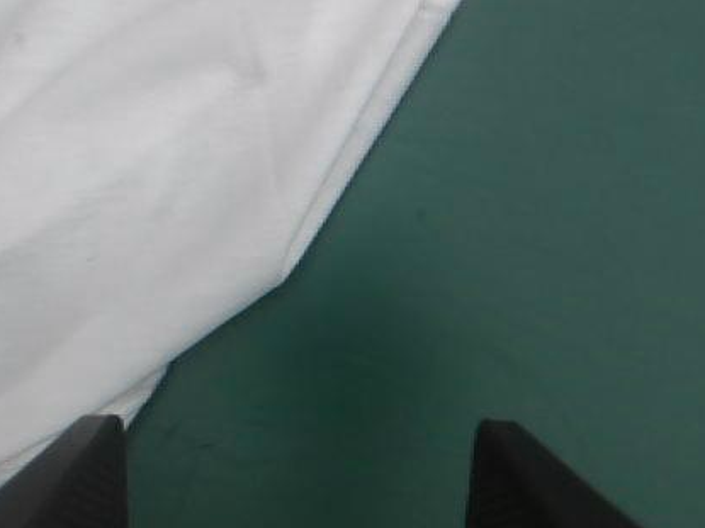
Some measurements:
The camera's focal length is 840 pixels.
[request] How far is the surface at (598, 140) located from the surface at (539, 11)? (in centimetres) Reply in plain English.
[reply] Measured point to point, the surface at (598, 140) and the surface at (539, 11) are 4.7 centimetres apart.
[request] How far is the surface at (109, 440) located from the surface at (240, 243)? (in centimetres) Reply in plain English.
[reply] Measured point to point, the surface at (109, 440) and the surface at (240, 243) are 16.5 centimetres apart.
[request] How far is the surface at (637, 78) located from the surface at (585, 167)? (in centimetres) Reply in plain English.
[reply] Measured point to point, the surface at (637, 78) and the surface at (585, 167) are 3.4 centimetres apart.
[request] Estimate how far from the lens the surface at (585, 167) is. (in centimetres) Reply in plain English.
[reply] Measured from the camera, the surface at (585, 167) is 28.3 centimetres away.
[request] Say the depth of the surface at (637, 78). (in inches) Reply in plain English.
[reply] From where the picture was taken, the surface at (637, 78) is about 11.2 inches away.
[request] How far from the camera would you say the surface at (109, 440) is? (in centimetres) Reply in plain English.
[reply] The camera is separated from the surface at (109, 440) by 10.7 centimetres.
